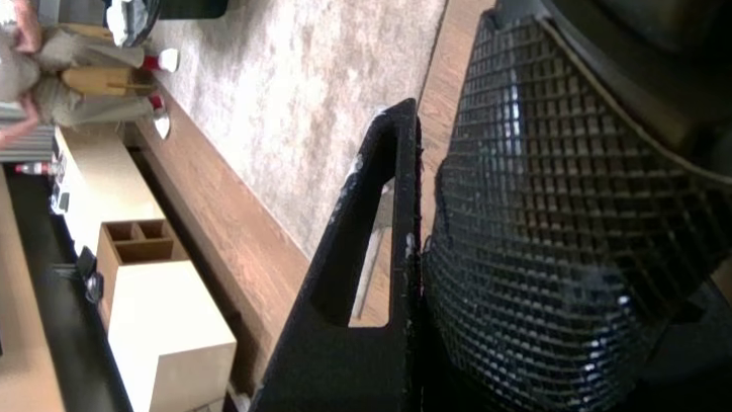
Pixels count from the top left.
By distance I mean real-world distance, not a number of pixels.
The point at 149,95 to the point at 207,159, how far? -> 0.73 meters
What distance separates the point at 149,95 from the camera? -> 3.68 meters
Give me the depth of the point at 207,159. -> 3.23 meters
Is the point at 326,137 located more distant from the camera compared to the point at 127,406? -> No
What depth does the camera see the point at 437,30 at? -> 1.81 meters
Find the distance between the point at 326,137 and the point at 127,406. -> 1.50 meters
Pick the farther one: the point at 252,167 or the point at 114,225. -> The point at 114,225
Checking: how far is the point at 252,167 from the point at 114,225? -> 0.88 meters
